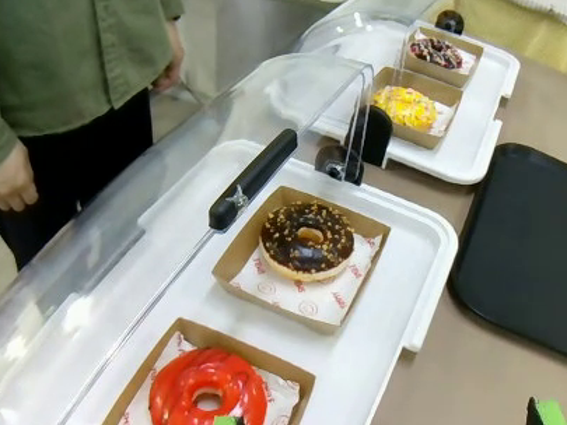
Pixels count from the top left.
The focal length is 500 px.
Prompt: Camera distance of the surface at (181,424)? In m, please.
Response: Approx. 0.35 m

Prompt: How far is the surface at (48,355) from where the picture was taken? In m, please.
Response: Approx. 0.41 m

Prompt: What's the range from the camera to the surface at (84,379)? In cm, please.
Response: Approx. 41 cm

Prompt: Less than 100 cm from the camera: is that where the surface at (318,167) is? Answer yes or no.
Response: Yes

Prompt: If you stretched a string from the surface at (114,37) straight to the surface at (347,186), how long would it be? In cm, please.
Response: Approx. 36 cm

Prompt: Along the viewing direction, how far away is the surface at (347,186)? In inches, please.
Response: Approx. 23 in

